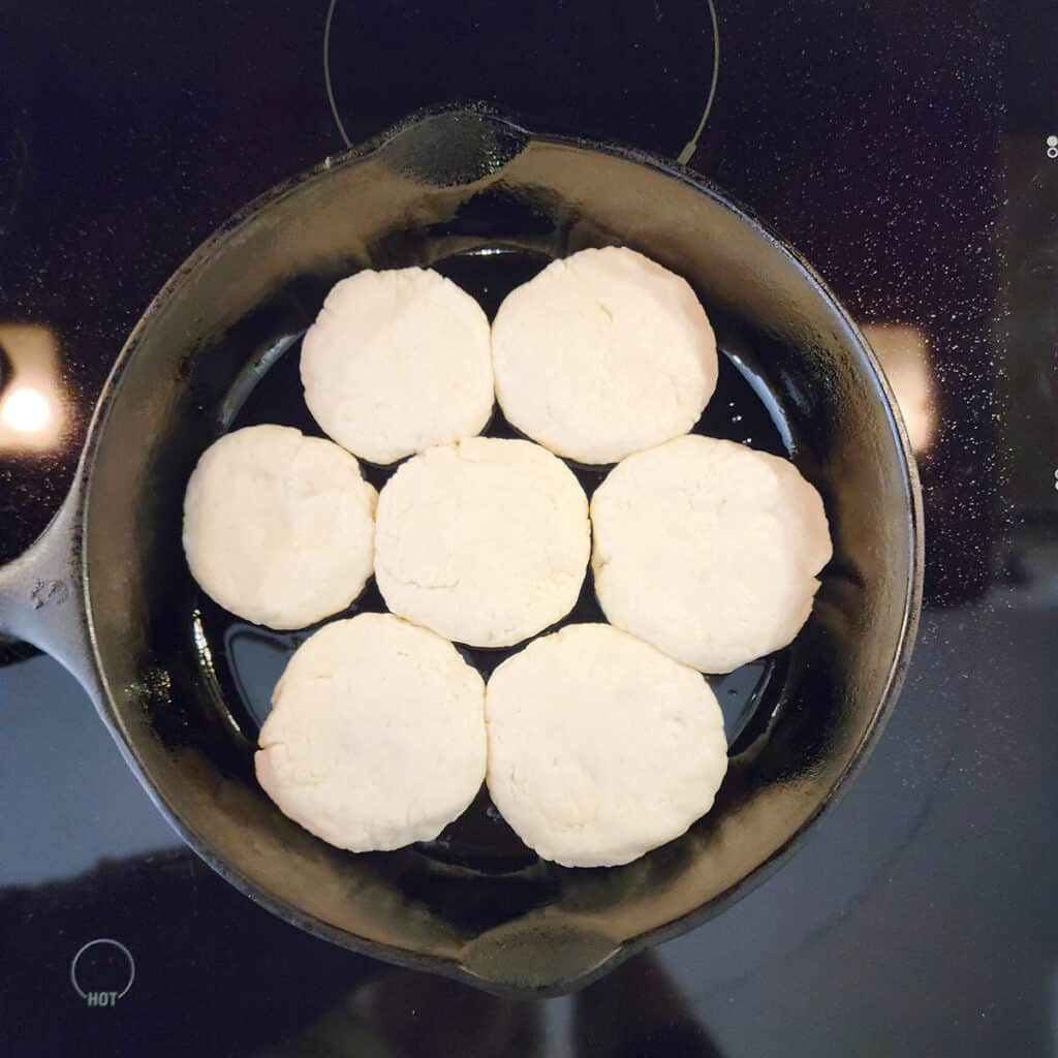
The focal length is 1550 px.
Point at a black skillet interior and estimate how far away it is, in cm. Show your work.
Position in the image: (237, 663)
Endpoints: (453, 118), (523, 987)
Span in the image = √((523 − 453)² + (987 − 118)²) = 872 px
Actual span ≈ 27.2 cm
Distance = focal length × actual span ÷ span in the image = 1550 × 27.2 ÷ 872 = 48.3 cm
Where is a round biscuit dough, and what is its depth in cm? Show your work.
Position in the image: (601, 745)
Endpoints: (489, 681), (709, 806)
Span in the image = √((709 − 489)² + (806 − 681)²) = 253 px
Actual span ≈ 7.8 cm
Distance = focal length × actual span ÷ span in the image = 1550 × 7.8 ÷ 253 = 47.8 cm
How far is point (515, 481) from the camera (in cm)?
48.3
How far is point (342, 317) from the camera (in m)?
0.49
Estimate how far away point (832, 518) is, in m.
0.49
